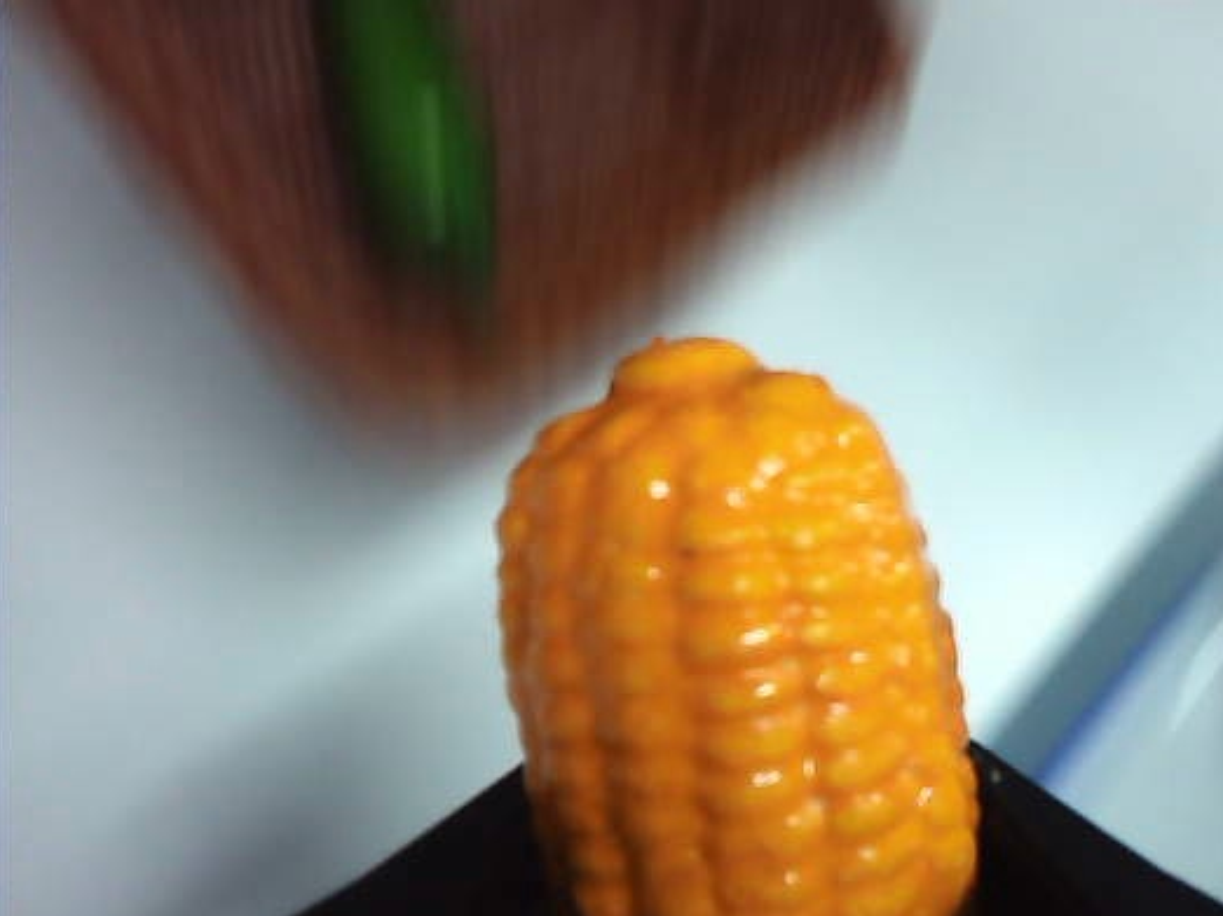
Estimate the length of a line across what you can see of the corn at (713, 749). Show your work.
True size ≈ 4.3 cm
Endpoints: (529, 779), (964, 709)
Size in the image = √((964 − 529)² + (779 − 709)²) = 441 px
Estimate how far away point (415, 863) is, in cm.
9.8
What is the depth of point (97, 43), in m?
0.315
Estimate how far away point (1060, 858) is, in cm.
9.8
